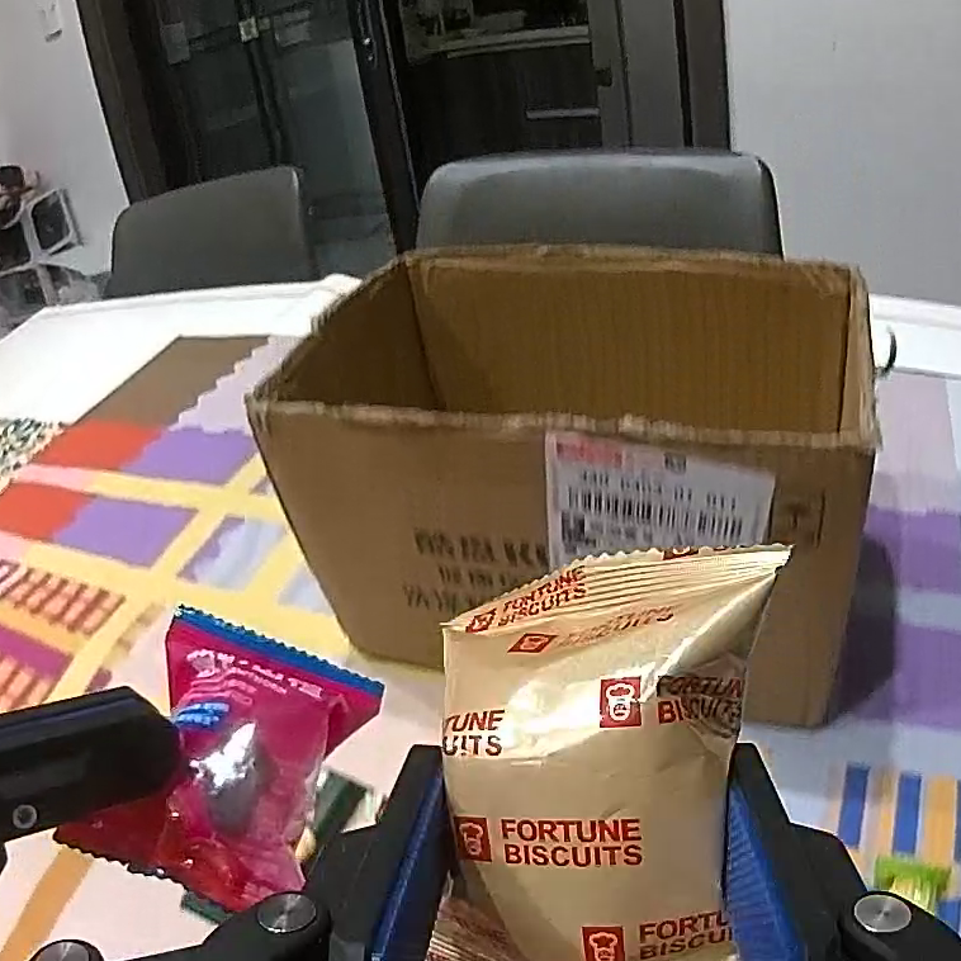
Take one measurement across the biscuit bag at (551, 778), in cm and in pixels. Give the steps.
Actual size ~ 4.0 cm
Edge pixels: (444, 769), (725, 795)
Apparent size = sqrt((725 - 444)**2 + (795 - 769)**2) = 282 px
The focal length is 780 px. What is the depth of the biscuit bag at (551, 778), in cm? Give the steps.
Distance = focal length * actual size / apparent size = 780 * 4.0 / 282 = 11.1 cm
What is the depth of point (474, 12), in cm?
315.6
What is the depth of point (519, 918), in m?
0.105
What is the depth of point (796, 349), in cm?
35.4
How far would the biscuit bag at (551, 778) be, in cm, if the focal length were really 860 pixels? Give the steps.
Distance = focal length * actual size / apparent size = 860 * 4.0 / 282 = 12.2 cm
